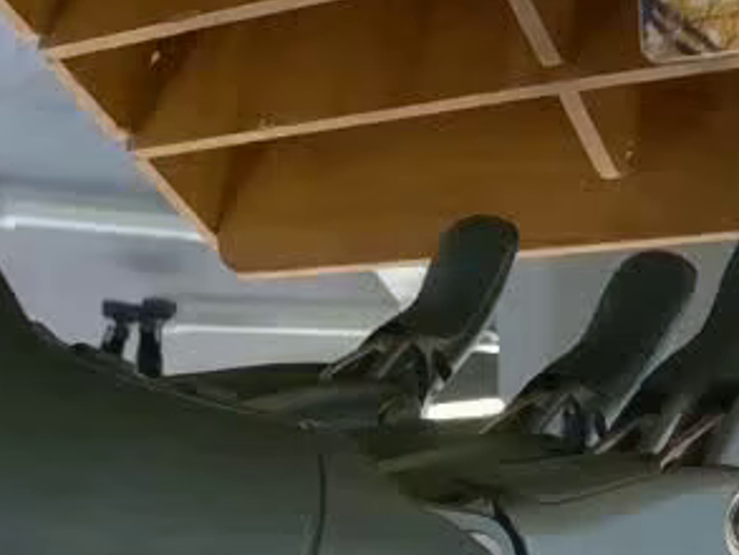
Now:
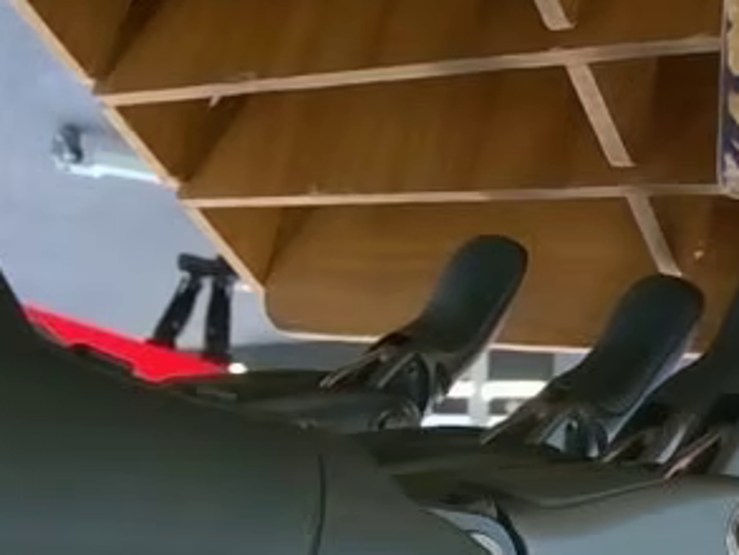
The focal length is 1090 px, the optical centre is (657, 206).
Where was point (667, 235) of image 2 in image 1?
[601, 135]
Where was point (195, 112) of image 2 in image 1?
[138, 67]
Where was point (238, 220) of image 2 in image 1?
[187, 171]
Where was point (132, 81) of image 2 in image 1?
[77, 31]
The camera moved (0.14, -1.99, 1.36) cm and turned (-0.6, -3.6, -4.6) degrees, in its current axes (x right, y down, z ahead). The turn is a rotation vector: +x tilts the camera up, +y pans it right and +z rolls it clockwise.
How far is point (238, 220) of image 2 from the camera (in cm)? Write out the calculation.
In image 1: (187, 171)
Lens distortion: small
With the camera's turn undone = (187, 171) rotated by (0.6, 3.6, 4.6) degrees = (270, 127)
Disparity in y = 127 - 220 = -93 px
Pixels from centre = 127 - 206 = -79 px
Depth = (focal length * move down - pixels from centre * move ahead) / disparity = (1090 * (-1.99) - (-79) * 1.36) / (-93) = (-2169.1 - (-107.44)) / (-93) = -2061.66 / (-93) = 22.2 cm
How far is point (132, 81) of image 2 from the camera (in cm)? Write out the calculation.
In image 1: (77, 31)
Lens distortion: small
With the camera's turn undone = (77, 31) rotated by (0.6, 3.6, 4.6) degrees = (177, -17)
Disparity in y = -17 - 81 = -98 px
Pixels from centre = -17 - 206 = -223 px
Depth = (focal length * move down - pixels from centre * move ahead) / disparity = (1090 * (-1.99) - (-223) * 1.36) / (-98) = (-2169.1 - (-303.28)) / (-98) = -1865.82 / (-98) = 19.0 cm
